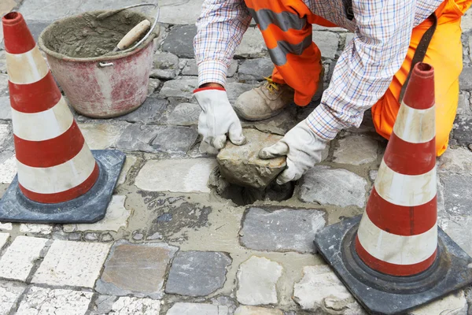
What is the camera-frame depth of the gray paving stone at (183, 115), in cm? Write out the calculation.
Edges: (168, 114), (199, 114)
Real span parallel to the image plane ≈ 17.3 cm
Apparent span = 199 - 168 = 31 px
Focal length ≈ 550 px
Distance = focal length * real span / apparent span = 550 * 17.3 / 31 = 306.9 cm
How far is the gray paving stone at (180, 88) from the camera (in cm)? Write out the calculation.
Edges: (160, 88), (195, 88)
Real span parallel to the image plane ≈ 20.9 cm
Apparent span = 195 - 160 = 35 px
Distance = focal length * real span / apparent span = 550 * 20.9 / 35 = 328.4 cm
